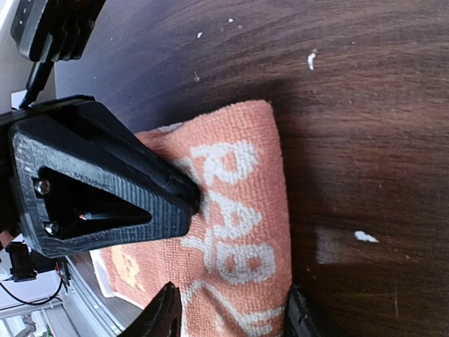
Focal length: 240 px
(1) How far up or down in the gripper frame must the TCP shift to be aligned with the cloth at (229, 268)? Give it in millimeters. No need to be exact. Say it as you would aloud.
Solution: Up: sixteen millimetres.
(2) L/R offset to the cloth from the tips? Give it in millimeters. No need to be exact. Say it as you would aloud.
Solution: Left: one millimetre.
